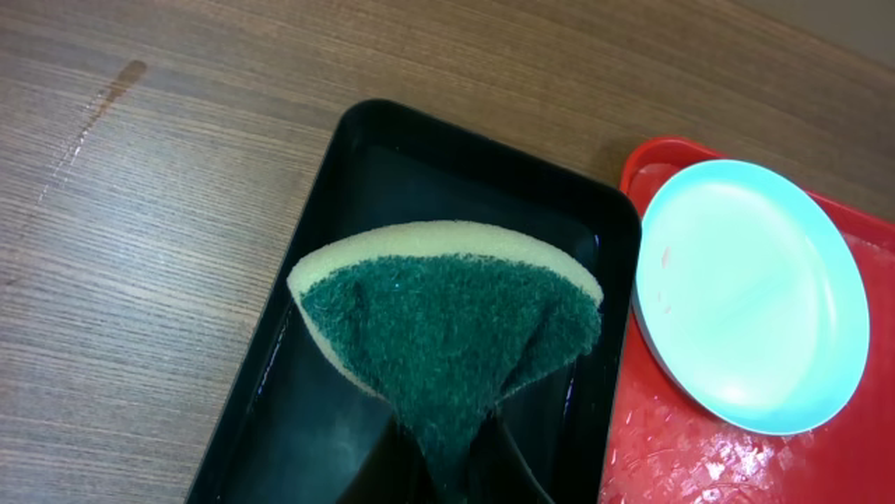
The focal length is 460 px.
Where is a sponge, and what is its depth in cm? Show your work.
Location: (449, 305)
Edges: (364, 389), (539, 240)
Apparent span = sqrt((539 - 364)**2 + (389 - 240)**2) = 230 px
True span ~ 4.0 cm
Distance from the camera = focal length * true span / apparent span = 460 * 4.0 / 230 = 8.0 cm
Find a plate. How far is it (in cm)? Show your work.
Location: (750, 300)
Edges: (653, 199), (850, 396)
Apparent span = sqrt((850 - 653)**2 + (396 - 199)**2) = 279 px
True span ~ 19.2 cm
Distance from the camera = focal length * true span / apparent span = 460 * 19.2 / 279 = 31.7 cm
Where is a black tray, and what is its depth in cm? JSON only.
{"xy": [411, 170], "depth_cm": 28.7}
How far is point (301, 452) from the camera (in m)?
0.234
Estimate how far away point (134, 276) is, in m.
0.240
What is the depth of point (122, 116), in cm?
25.9
